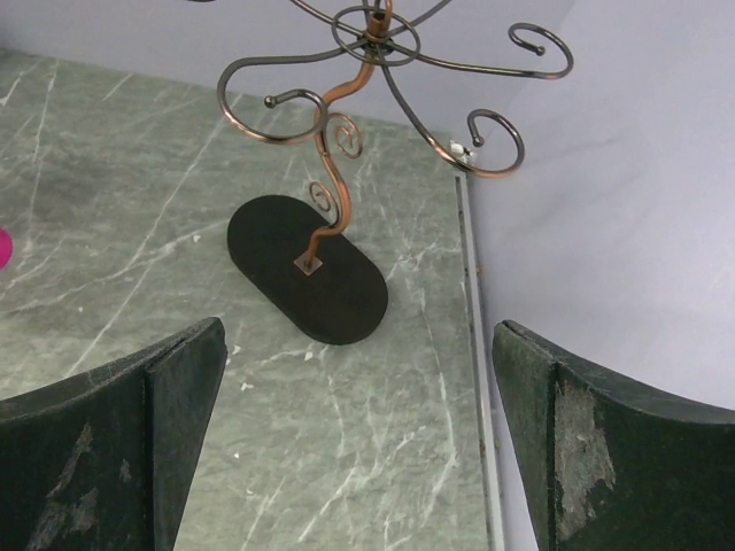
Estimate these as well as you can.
- the surface at (x=250, y=294) depth value: 518 mm
- the surface at (x=708, y=309) camera distance: 307 mm
- line length the surface at (x=708, y=309) to the surface at (x=577, y=152): 225 mm
